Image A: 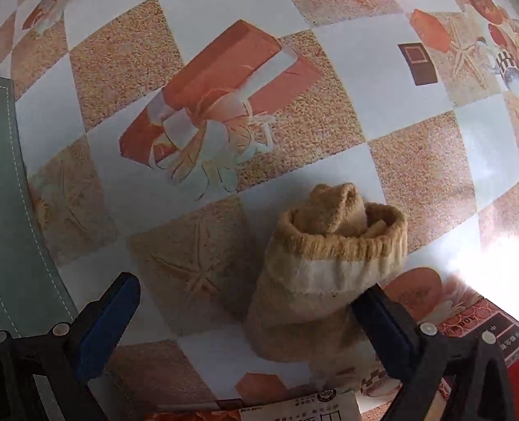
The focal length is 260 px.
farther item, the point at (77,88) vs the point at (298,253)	the point at (77,88)
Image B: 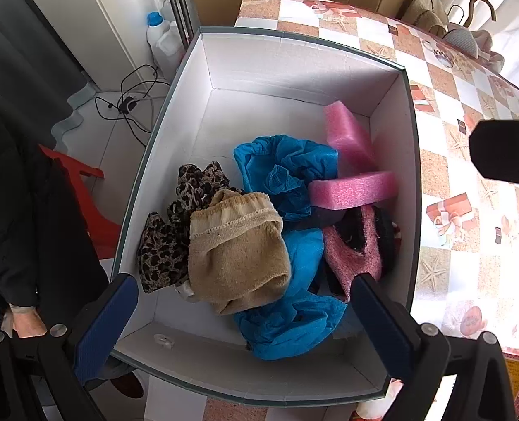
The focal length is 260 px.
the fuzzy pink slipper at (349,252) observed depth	18.2cm
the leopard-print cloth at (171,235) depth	18.4cm
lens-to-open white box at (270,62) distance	22.9cm
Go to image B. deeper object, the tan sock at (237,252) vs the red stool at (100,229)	the red stool
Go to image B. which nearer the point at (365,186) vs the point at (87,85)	the point at (365,186)
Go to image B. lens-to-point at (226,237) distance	16.1cm
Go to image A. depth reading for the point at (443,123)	10.8cm
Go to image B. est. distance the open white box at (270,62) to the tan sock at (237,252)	19.3cm
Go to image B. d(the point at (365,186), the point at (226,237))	10.9cm
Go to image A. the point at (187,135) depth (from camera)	11.2cm
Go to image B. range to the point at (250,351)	21.8cm
